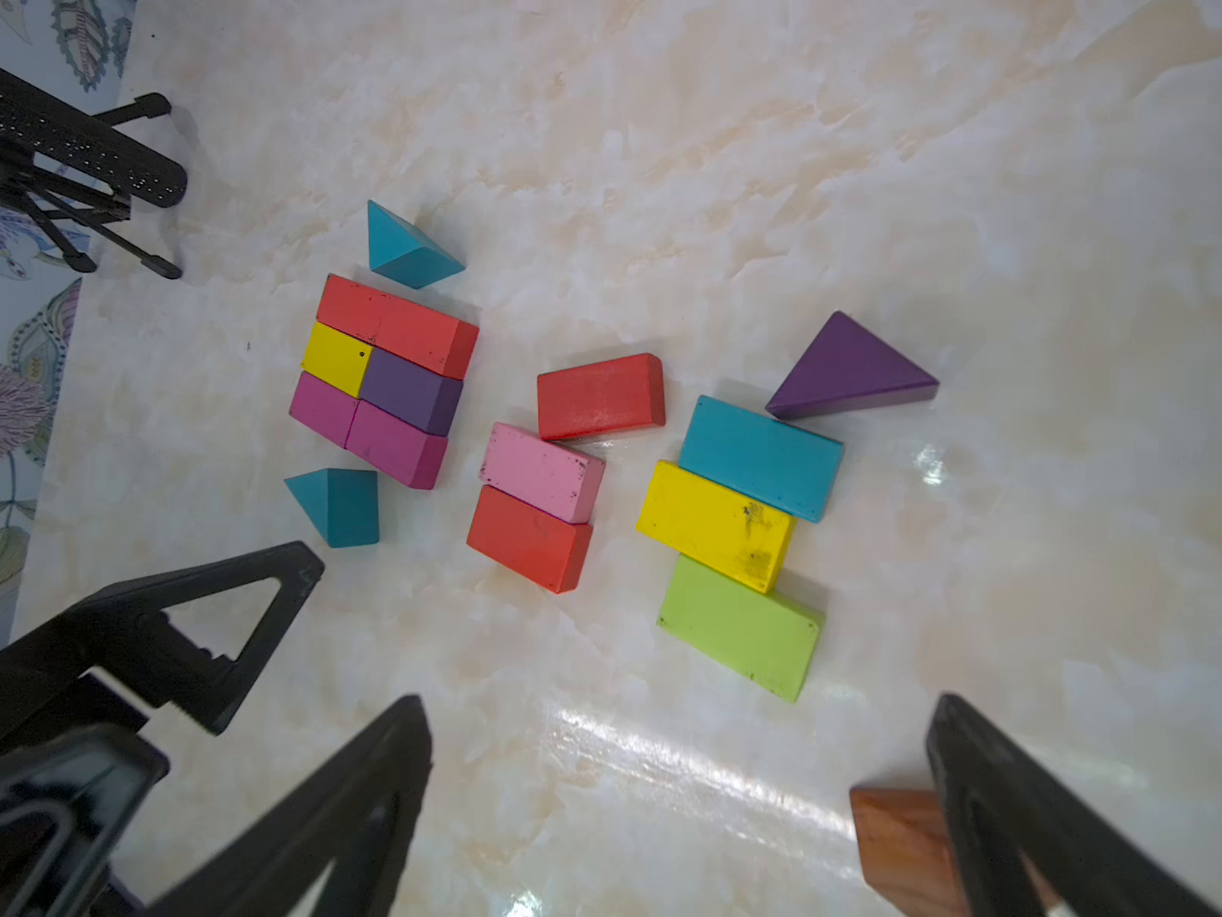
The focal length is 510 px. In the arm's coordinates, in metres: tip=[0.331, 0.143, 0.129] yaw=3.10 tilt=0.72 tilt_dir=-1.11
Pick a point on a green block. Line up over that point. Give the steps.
Green block: pixel (752, 632)
Going straight down, the gripper lands at: (789, 630)
Offset right in the picture ≈ -0.014 m
Offset up in the picture ≈ -0.002 m
Picture right, in the arm's axes = (cos(yaw), sin(yaw)) = (cos(3.10), sin(3.10)) = (-0.999, 0.042)
Picture up, in the arm's axes = (-sin(yaw), cos(yaw)) = (-0.042, -0.999)
Move = offset right × picture right + offset up × picture up = -0.014 × (-0.999, 0.042) + (-0.002) × (-0.042, -0.999) = (0.014, 0.001) m
Goal = tip + move = (0.331, 0.143) + (0.014, 0.001) = (0.345, 0.144) m
Distance to move = √(0.014² + 0.001²) = 0.014 m
Lined up before the move (within 0.02 m)? 0.014 < 0.02, so yes
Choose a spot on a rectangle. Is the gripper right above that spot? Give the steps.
Rectangle: pixel (712, 523)
Going straight down, the gripper lands at: (789, 630)
Offset right in the picture ≈ -0.030 m
Offset up in the picture ≈ 0.037 m
Picture right, in the arm's axes = (cos(yaw), sin(yaw)) = (cos(3.10), sin(3.10)) = (-0.999, 0.042)
Picture up, in the arm's axes = (-sin(yaw), cos(yaw)) = (-0.042, -0.999)
Move = offset right × picture right + offset up × picture up = -0.030 × (-0.999, 0.042) + 0.037 × (-0.042, -0.999) = (0.028, -0.038) m
Goal = tip + move = (0.331, 0.143) + (0.028, -0.038) = (0.359, 0.105) m
Distance to move = √(0.028² + (-0.038)²) = 0.047 m
Lined up (within 0.02 m)? 0.047 ≥ 0.02, so no
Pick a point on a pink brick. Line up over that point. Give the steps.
Pink brick: pixel (549, 475)
Going straight down, the gripper lands at: (789, 630)
Offset right in the picture ≈ -0.110 m
Offset up in the picture ≈ 0.056 m
Picture right, in the arm's axes = (cos(yaw), sin(yaw)) = (cos(3.10), sin(3.10)) = (-0.999, 0.042)
Picture up, in the arm's axes = (-sin(yaw), cos(yaw)) = (-0.042, -0.999)
Move = offset right × picture right + offset up × picture up = -0.110 × (-0.999, 0.042) + 0.056 × (-0.042, -0.999) = (0.108, -0.061) m
Goal = tip + move = (0.331, 0.143) + (0.108, -0.061) = (0.439, 0.082) m
Distance to move = √(0.108² + (-0.061)²) = 0.124 m
Lined up before the move (within 0.02 m)? 0.124 ≥ 0.02, so no
